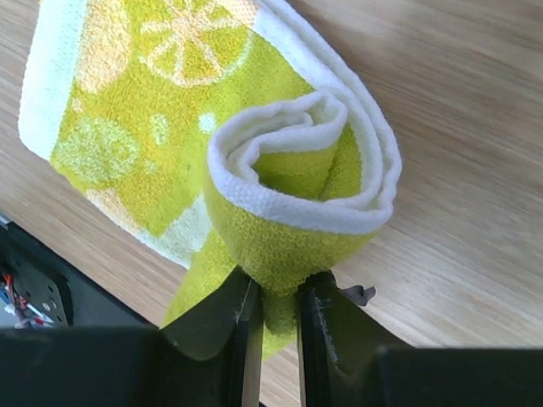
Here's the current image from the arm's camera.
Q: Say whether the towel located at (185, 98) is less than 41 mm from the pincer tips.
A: No.
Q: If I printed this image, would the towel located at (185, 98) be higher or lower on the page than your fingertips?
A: Higher.
